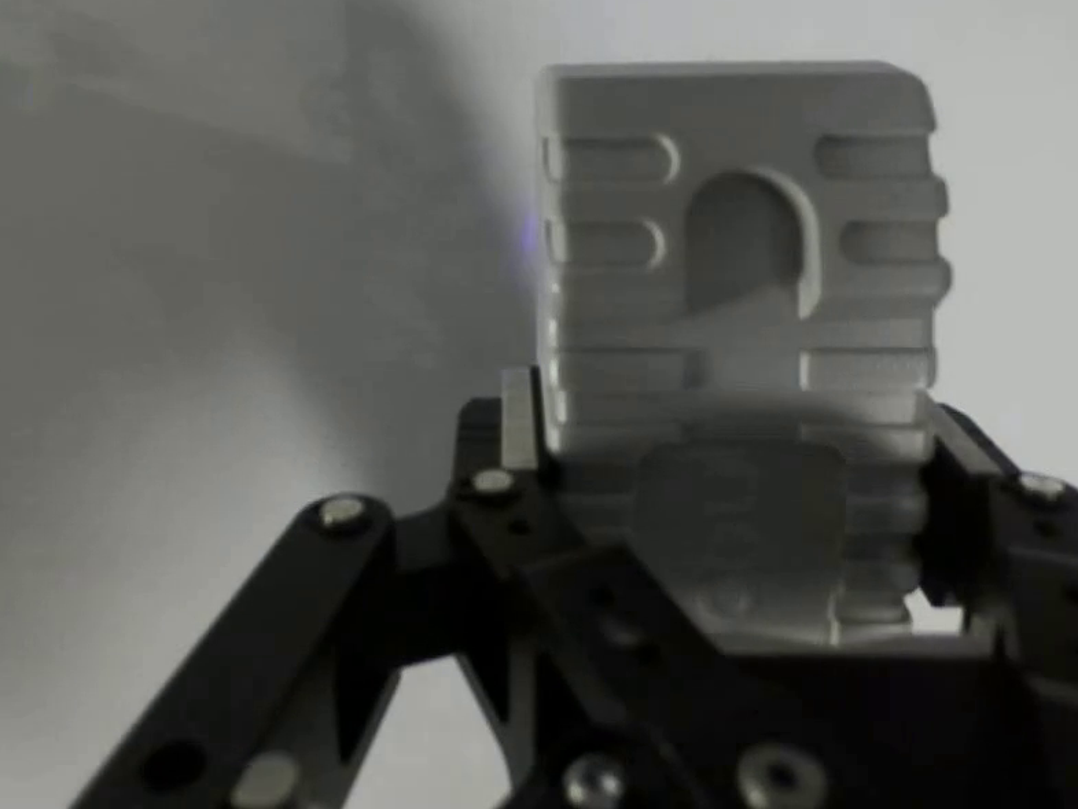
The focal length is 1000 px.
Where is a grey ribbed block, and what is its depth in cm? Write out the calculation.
Position in the image: (738, 355)
Opposite edges: (540, 352), (933, 354)
Span in pixels = √((933 - 540)² + (354 - 352)²) = 393 px
True span ≈ 5.3 cm
Depth = focal length × true span / span in pixels = 1000 × 5.3 / 393 = 13.5 cm
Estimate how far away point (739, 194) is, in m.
0.135
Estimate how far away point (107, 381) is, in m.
0.293
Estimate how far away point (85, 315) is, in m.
0.294
